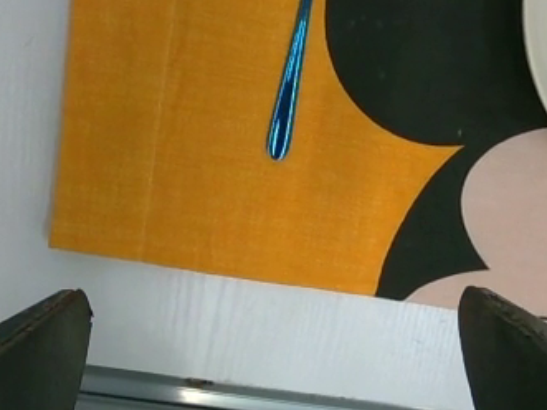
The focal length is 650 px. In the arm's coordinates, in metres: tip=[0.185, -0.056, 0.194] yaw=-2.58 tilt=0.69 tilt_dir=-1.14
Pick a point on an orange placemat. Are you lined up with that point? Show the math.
Orange placemat: at (177, 73)
Going straight down, the gripper lands at: (237, 194)
Gap right in the picture ~ -0.028 m
Gap up in the picture ~ 0.060 m
Picture right, in the arm's axes = (cos(yaw), sin(yaw)) = (cos(-2.58), sin(-2.58)) = (-0.846, -0.533)
Picture up, in the arm's axes = (-sin(yaw), cos(yaw)) = (0.533, -0.846)
Move = gap right * picture right + gap up * picture up = -0.028 * (-0.846, -0.533) + 0.060 * (0.533, -0.846) = (0.056, -0.036) m
Target = tip + move = (0.185, -0.056) + (0.056, -0.036) = (0.241, -0.092) m
Length of the move = sqrt(0.056**2 + (-0.036)**2) = 0.067 m
Lined up (within 0.02 m)? 0.067 >= 0.02, so no
